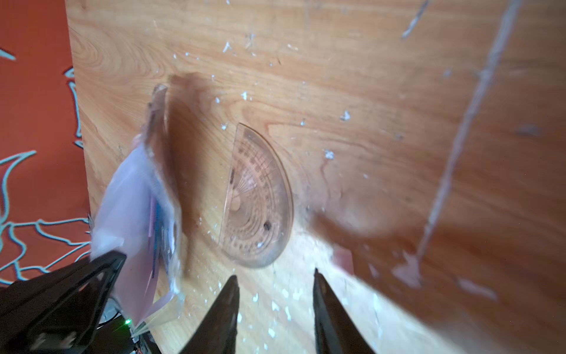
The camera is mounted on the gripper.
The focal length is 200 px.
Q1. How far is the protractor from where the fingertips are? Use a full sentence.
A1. The protractor is located 5.1 cm from the end effector's fingertips.

